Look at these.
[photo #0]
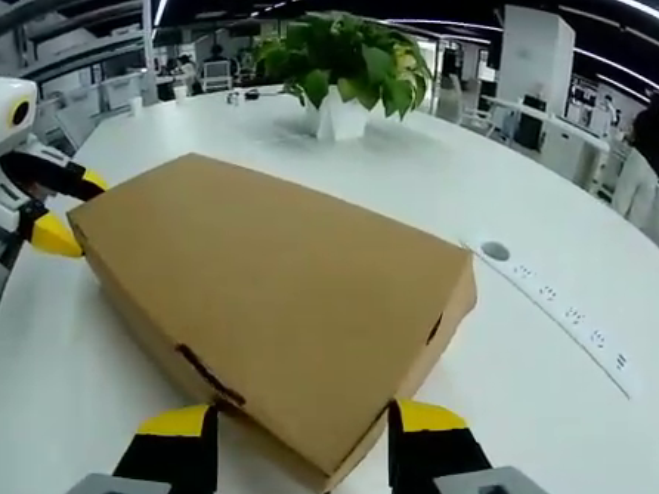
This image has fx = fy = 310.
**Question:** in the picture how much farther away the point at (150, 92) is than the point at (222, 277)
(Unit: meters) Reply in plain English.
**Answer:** The point at (150, 92) is farther by 1.539 m.

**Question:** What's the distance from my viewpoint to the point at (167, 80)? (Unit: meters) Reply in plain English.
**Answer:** The depth is 4.204 m.

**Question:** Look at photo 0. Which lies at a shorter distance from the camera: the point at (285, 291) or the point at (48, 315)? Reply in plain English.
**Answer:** The point at (285, 291) is nearer the lens.

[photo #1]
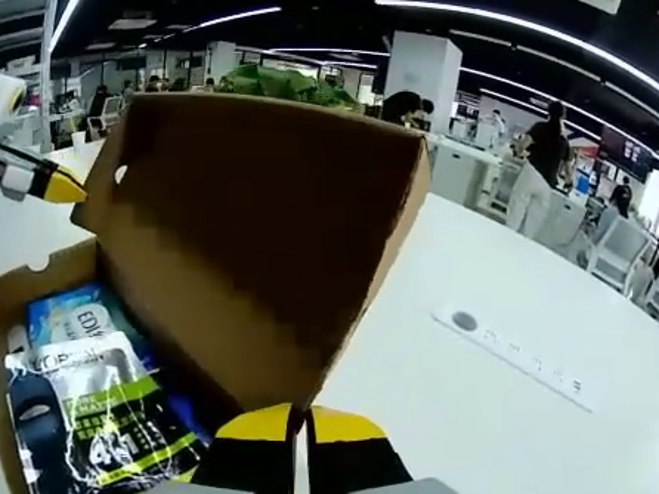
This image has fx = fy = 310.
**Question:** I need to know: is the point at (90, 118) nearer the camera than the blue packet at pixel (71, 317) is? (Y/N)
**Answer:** N.

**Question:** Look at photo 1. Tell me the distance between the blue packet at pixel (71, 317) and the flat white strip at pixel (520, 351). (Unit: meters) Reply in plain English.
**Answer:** Around 0.556 m.

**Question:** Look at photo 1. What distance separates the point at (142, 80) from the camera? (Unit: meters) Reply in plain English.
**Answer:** The camera is 4.931 m from the point at (142, 80).

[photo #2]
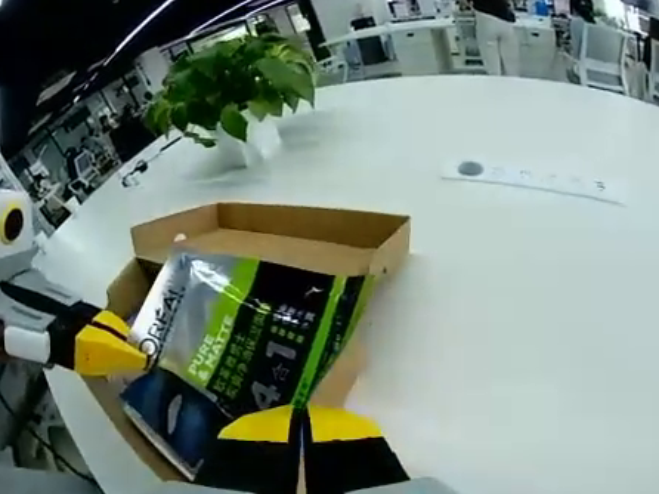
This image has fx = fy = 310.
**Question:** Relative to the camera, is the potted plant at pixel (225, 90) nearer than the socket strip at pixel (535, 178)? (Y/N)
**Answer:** N.

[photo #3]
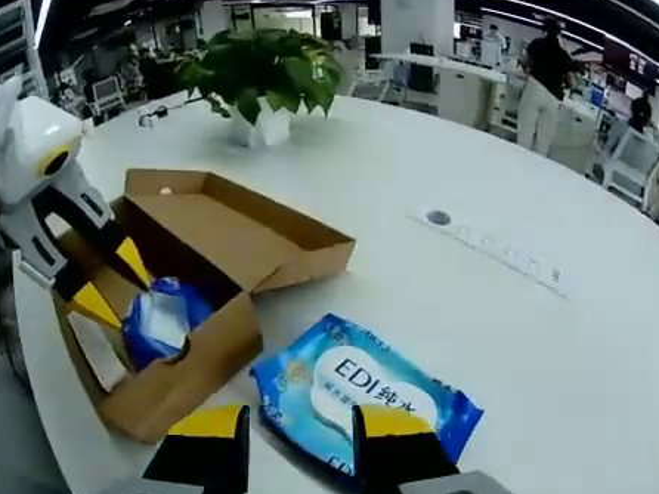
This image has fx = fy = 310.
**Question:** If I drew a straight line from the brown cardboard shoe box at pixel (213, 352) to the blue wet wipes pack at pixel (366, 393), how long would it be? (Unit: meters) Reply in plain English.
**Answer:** Roughly 0.127 m.

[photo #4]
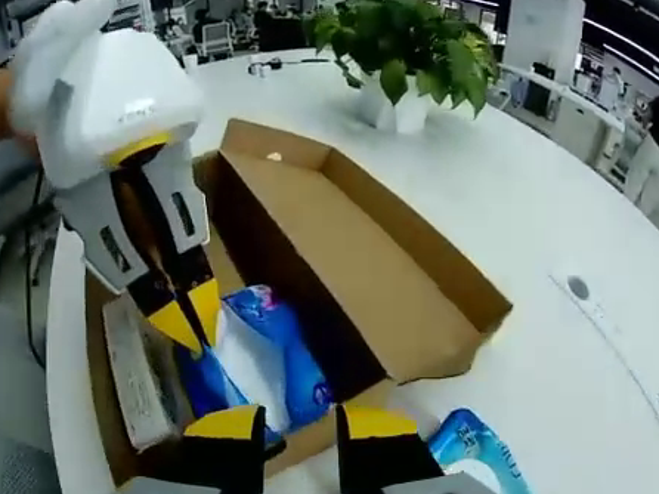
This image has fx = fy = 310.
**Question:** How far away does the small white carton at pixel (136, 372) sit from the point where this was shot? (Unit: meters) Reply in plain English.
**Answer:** Somewhere near 0.158 m.

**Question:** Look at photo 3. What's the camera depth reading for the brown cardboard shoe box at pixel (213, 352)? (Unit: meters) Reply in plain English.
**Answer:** Somewhere near 0.230 m.

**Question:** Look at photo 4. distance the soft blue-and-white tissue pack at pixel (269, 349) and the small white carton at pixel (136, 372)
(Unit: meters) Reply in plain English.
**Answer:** They're about 0.090 m apart.

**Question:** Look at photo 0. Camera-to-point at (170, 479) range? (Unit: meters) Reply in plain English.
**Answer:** 0.054 m from the camera.

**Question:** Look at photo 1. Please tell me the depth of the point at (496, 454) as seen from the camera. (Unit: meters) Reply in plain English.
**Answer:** It's 0.222 m away.

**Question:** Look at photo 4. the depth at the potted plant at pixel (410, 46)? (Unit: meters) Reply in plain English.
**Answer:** About 0.425 m.

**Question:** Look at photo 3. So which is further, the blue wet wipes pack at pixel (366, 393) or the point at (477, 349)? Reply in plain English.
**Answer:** The point at (477, 349) is more distant.

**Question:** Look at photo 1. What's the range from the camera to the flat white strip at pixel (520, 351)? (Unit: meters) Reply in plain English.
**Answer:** The flat white strip at pixel (520, 351) sits about 0.363 m away.

